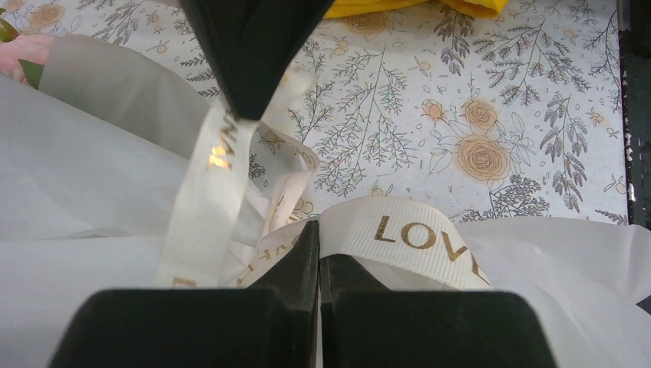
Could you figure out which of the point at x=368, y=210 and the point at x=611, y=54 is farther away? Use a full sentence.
As for the point at x=368, y=210 and the point at x=611, y=54, the farther away is the point at x=611, y=54.
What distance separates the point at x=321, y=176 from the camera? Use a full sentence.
The distance from the camera to the point at x=321, y=176 comes out to 24.7 cm.
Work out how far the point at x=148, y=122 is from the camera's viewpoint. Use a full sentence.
In this image, the depth of the point at x=148, y=122 is roughly 19.1 cm.
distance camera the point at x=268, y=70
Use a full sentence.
As far as I can tell, the point at x=268, y=70 is 13.3 cm from the camera.
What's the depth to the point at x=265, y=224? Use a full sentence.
Seen from the camera, the point at x=265, y=224 lies at a depth of 16.9 cm.
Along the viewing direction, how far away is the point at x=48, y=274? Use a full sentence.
The camera sees the point at x=48, y=274 at a depth of 13.8 cm.
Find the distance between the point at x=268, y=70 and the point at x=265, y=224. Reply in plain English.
Straight-line distance, the point at x=268, y=70 to the point at x=265, y=224: 7.5 cm.
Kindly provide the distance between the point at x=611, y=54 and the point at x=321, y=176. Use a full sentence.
In the real scene, the point at x=611, y=54 and the point at x=321, y=176 are separated by 29.5 cm, point to point.
